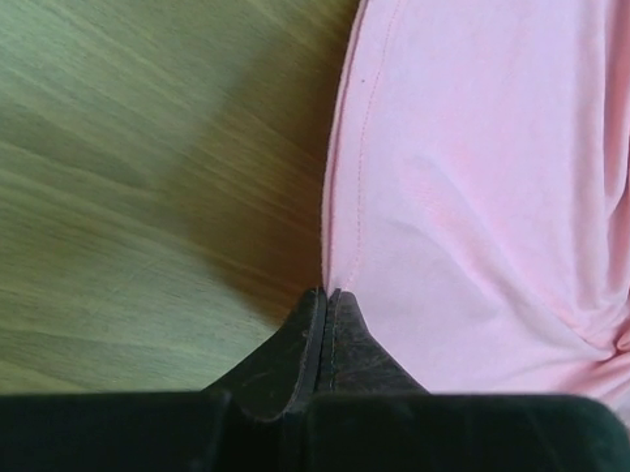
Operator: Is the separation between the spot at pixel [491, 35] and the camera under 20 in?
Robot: Yes.
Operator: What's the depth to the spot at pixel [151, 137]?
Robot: About 19 cm.
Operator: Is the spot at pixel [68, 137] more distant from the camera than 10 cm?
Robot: Yes.
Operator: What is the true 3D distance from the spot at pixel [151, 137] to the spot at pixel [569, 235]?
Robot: About 27 cm.
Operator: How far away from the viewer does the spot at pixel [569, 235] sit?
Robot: About 32 cm.
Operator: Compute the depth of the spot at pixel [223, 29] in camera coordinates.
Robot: About 20 cm.
